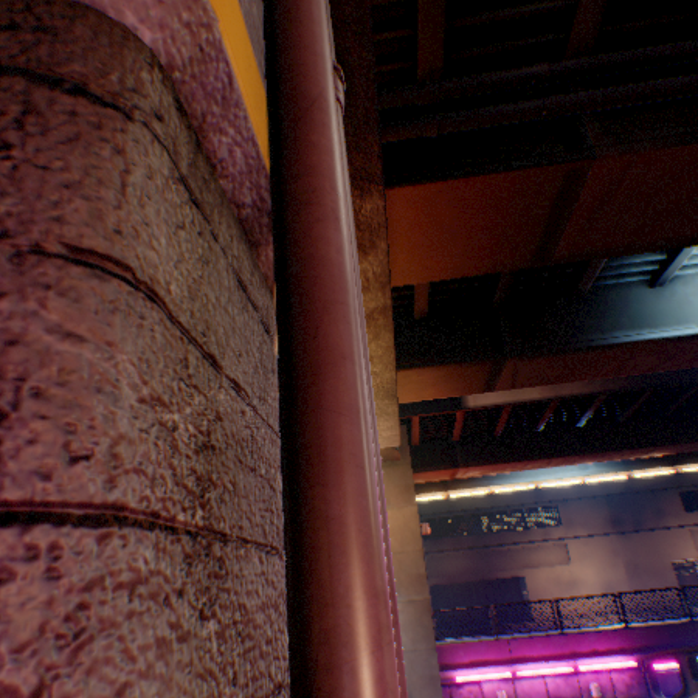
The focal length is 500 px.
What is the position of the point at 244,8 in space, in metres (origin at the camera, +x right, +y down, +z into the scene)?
(-0.32, -1.04, 1.66)

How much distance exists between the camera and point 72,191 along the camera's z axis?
35.2 inches

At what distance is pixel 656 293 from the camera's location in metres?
11.0

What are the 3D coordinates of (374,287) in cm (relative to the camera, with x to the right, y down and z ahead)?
(33, -74, 641)

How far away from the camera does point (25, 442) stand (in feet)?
2.24

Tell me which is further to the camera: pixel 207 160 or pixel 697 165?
pixel 697 165

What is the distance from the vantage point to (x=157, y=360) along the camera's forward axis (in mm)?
925

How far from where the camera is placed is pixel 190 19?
48.8 inches

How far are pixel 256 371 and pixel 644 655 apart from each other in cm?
2126

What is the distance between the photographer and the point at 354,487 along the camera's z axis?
96 cm

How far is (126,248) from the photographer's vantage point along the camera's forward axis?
92 cm

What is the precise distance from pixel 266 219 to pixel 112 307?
1045 mm

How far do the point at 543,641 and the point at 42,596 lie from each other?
72.8ft

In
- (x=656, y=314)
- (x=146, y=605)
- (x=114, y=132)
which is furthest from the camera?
(x=656, y=314)

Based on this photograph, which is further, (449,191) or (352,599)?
(449,191)

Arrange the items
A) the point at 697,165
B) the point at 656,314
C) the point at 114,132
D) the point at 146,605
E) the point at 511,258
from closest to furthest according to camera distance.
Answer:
1. the point at 146,605
2. the point at 114,132
3. the point at 697,165
4. the point at 511,258
5. the point at 656,314

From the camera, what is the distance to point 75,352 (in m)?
0.77

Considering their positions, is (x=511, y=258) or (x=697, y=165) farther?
(x=511, y=258)

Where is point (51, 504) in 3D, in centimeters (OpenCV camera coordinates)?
(-41, 22, 67)

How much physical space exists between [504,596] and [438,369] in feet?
116

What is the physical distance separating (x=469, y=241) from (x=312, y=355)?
6454mm

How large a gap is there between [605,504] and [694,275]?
3397 centimetres

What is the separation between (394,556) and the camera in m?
16.2
